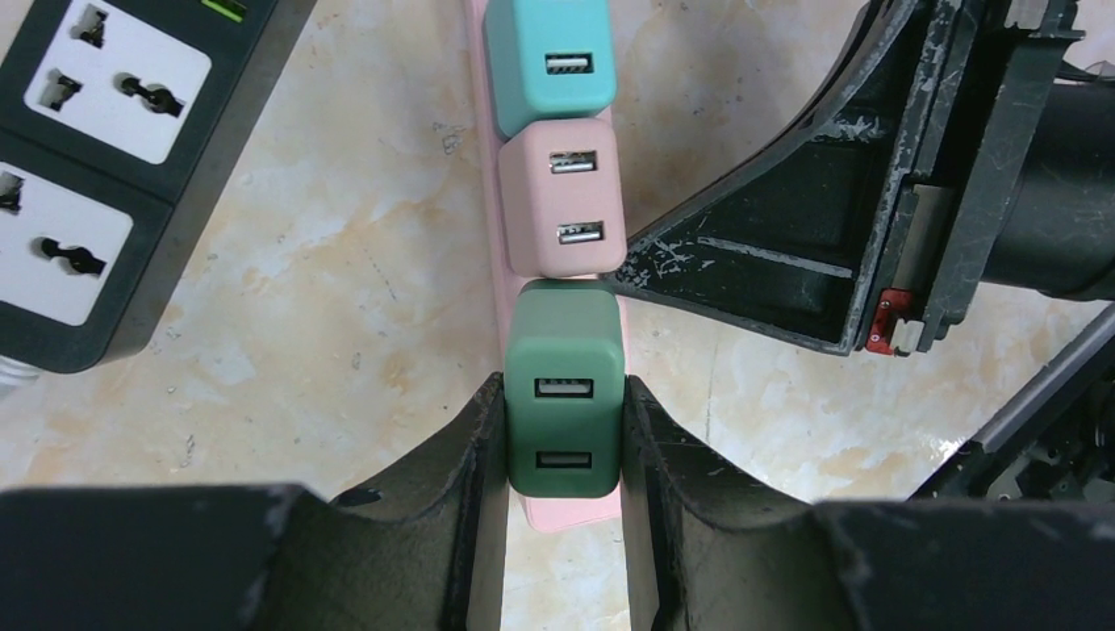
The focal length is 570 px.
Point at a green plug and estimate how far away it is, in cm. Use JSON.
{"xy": [563, 367], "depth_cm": 11.8}
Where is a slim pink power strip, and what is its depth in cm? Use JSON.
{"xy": [555, 515], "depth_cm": 20.0}
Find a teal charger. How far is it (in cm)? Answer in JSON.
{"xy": [547, 36], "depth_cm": 13.9}
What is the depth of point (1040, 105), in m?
0.129
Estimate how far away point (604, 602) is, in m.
0.243
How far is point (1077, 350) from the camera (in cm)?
30.9
